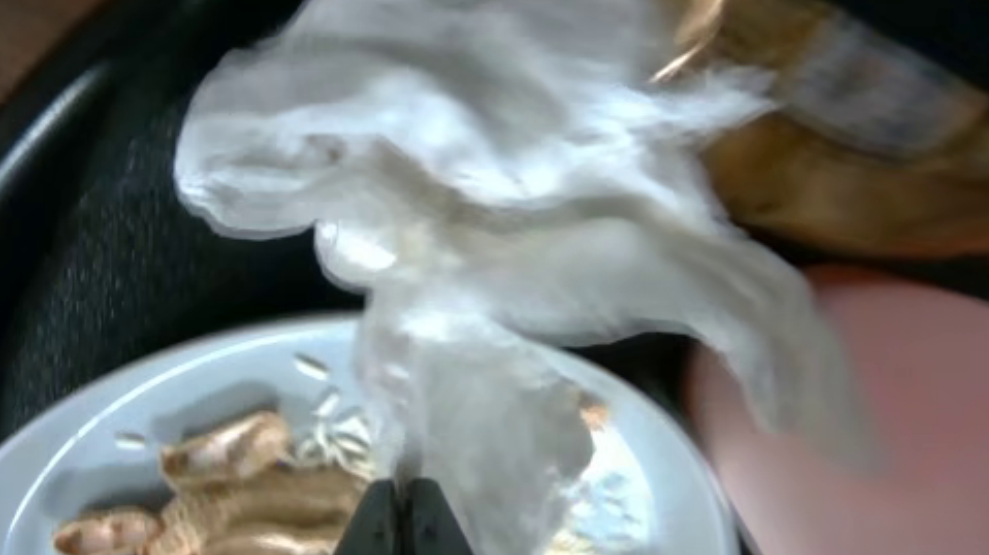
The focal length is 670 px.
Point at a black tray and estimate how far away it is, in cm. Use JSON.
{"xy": [62, 273], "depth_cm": 13.1}
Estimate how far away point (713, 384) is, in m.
0.15
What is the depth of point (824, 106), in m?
0.13
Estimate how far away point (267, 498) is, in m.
0.15
